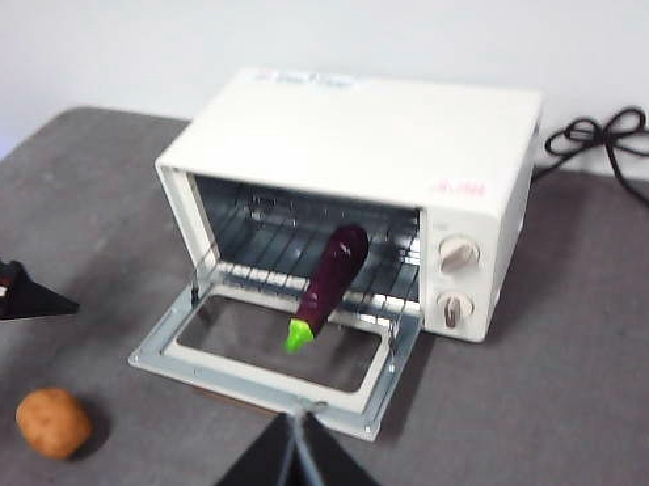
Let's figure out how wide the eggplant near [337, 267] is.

37 mm

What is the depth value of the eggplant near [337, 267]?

606 mm

